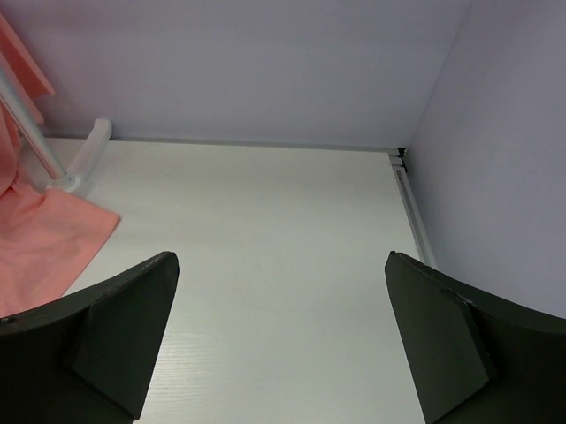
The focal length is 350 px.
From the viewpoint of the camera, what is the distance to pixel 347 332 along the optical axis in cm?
47.9

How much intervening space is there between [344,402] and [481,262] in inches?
10.67

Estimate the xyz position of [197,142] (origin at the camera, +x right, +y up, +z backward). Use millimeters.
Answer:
(-176, 145, -745)

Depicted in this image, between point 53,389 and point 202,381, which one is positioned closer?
point 53,389

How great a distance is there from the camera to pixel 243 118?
0.711 meters

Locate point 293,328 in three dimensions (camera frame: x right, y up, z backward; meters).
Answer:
(0.018, -0.161, -0.477)

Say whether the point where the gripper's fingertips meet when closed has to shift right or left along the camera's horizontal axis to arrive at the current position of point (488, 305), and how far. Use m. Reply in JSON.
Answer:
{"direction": "right", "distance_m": 0.052}

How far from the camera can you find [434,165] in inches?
25.17

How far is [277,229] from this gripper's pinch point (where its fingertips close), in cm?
43.7

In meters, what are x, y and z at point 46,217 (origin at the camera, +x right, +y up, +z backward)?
(-0.372, -0.011, -0.549)

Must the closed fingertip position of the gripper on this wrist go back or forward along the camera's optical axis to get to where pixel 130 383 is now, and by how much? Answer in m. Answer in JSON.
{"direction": "back", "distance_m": 0.044}

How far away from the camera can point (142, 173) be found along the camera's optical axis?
650 millimetres

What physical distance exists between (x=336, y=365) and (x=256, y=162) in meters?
0.397

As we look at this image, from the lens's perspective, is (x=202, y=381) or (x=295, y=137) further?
(x=295, y=137)

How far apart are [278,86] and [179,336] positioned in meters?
0.466

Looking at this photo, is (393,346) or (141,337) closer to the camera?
(141,337)

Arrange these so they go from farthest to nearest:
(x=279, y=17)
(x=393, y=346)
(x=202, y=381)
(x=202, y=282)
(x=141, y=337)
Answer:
(x=279, y=17)
(x=202, y=282)
(x=393, y=346)
(x=202, y=381)
(x=141, y=337)

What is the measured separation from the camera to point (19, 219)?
554 millimetres

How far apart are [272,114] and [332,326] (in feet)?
1.397

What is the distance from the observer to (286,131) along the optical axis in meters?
0.734

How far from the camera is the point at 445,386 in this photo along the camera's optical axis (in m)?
0.096

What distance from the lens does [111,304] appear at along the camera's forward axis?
95mm

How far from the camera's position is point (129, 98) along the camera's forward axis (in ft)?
2.214

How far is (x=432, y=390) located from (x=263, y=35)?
600mm

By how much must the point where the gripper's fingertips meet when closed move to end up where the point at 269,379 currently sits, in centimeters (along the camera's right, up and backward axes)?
(-1.3, -19.0, -28.4)

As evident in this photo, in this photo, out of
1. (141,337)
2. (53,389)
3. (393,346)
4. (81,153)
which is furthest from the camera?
(81,153)

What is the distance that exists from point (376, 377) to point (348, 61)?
0.512 m
